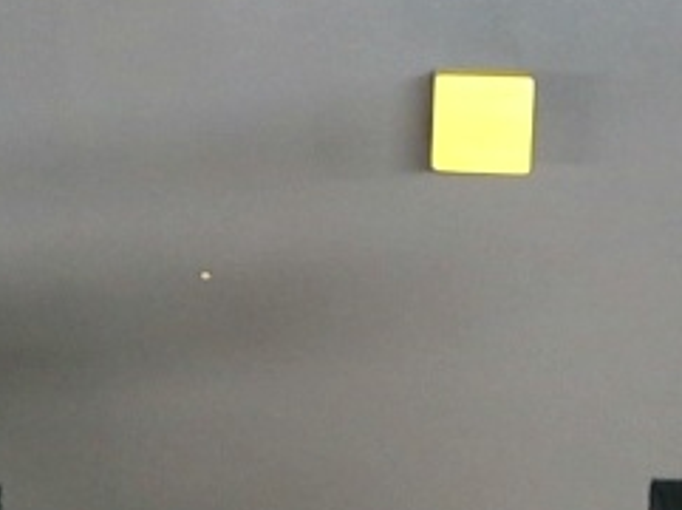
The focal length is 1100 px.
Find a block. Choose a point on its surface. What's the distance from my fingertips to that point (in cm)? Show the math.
Where the fingertips would meet: pixel (328, 502), depth ≈ 16.4 cm
Block: pixel (482, 126), depth ≈ 54.6 cm
Ahead = object depth - fingertip depth = 54.6 - 16.4 = 38.2 cm
Right of the fingertips ≈ 5.2 cm
Down from the fingertips ≈ -4.9 cm
Straight-line distance = √(ahead² + right² + down²) = √(38.2² + 5.2² + (-4.9)²) = 38.9 cm
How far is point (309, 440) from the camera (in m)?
0.615
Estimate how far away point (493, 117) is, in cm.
54.5
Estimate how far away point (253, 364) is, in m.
0.612
